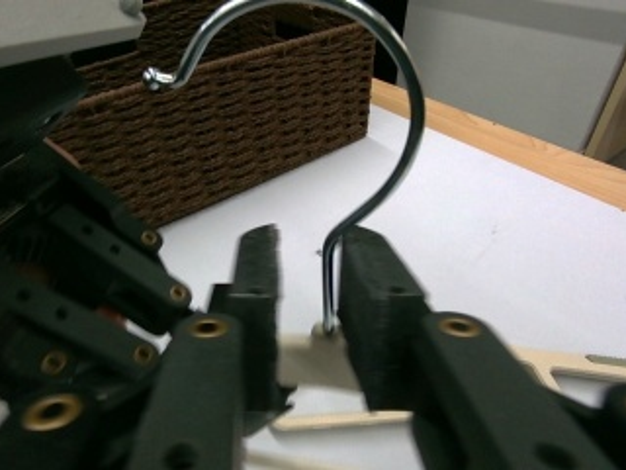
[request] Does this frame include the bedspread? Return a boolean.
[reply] false
